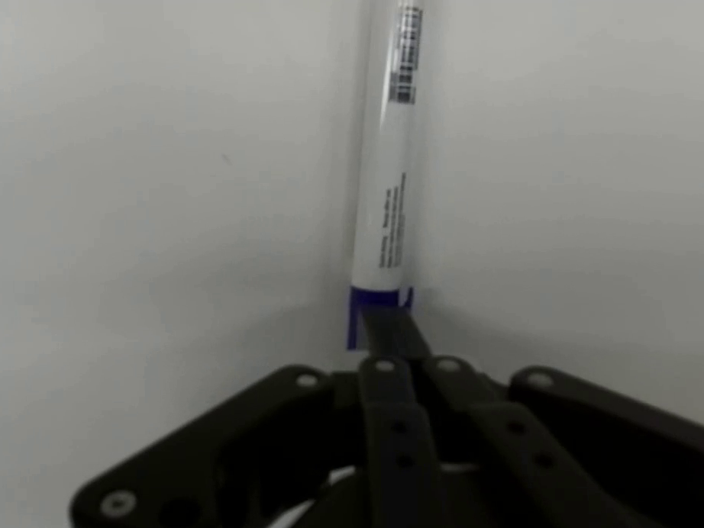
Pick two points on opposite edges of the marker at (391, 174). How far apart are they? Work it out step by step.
Actual size ≈ 2.0 cm
Opposite edges: (359, 172), (419, 177)
Size in the image = √((419 − 359)² + (177 − 172)²) = 60 px
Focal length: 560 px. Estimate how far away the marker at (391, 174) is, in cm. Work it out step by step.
Distance from the camera = focal length × actual size ÷ size in the image = 560 × 2.0 ÷ 60 = 18.7 cm
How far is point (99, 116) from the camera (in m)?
0.179
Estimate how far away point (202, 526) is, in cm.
8.6
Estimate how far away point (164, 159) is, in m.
0.181
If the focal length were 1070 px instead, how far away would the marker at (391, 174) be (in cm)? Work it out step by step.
Distance from the camera = focal length × actual size ÷ size in the image = 1070 × 2.0 ÷ 60 = 35.7 cm
